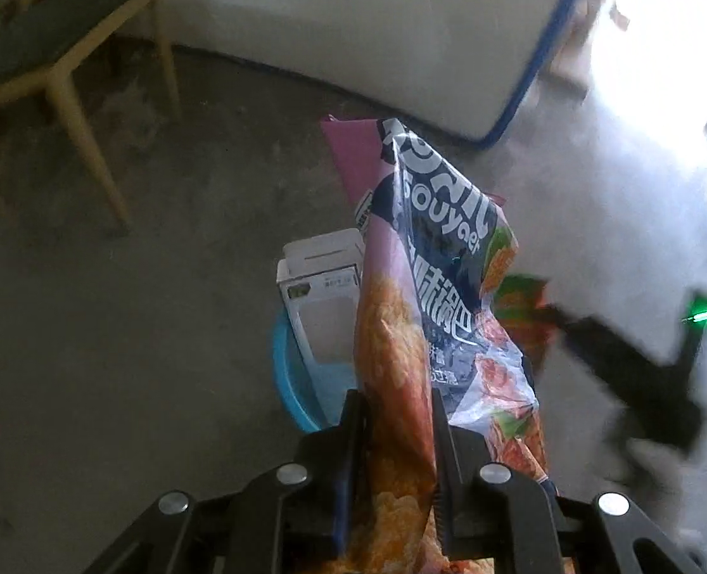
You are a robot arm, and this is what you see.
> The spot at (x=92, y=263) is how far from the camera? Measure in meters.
0.629
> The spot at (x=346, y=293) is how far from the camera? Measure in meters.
0.364
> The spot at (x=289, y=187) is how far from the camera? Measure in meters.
0.745
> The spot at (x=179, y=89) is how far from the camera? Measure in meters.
0.886
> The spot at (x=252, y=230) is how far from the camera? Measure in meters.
0.690
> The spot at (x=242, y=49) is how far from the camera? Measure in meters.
0.907
